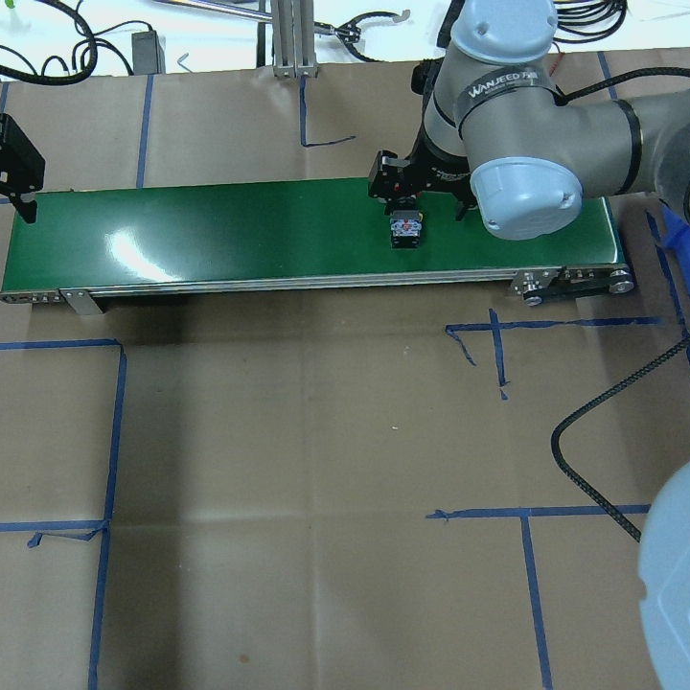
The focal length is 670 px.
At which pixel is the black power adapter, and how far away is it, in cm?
(148, 51), 121.2 cm
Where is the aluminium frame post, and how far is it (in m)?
(292, 21), 0.975 m
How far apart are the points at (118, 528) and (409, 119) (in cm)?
72.3
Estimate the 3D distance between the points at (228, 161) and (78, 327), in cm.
33.3
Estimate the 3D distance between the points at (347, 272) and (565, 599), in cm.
45.1
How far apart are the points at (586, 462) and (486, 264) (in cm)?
26.6
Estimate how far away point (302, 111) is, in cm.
104.1
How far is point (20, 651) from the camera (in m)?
0.743
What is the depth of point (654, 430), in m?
0.805
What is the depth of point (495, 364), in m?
0.858
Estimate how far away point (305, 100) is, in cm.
104.6
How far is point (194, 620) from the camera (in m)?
0.745
